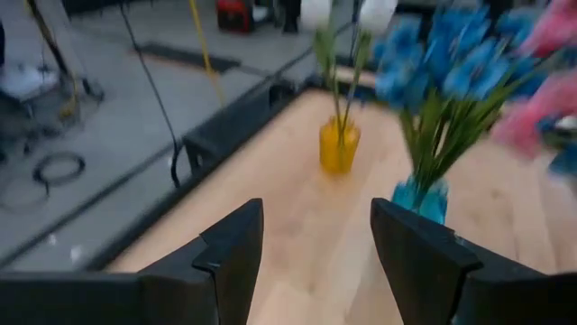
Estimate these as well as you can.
[request] How far away does pixel (199, 222) sit from the point where this was shot?
[reply] Looks like 45.8 centimetres.
[request] How far away does pixel (94, 17) sit from the point where this was shot?
[reply] Looks like 492.1 centimetres.
[request] How far away does pixel (275, 259) sit from the point where this was shot?
[reply] Looks like 41.0 centimetres.
[request] How far away does pixel (329, 35) sit from the point where this was shot?
[reply] Looks like 37.3 centimetres.
[request] How far away does pixel (17, 80) sit from the point where this was shot?
[reply] Looks like 267.3 centimetres.
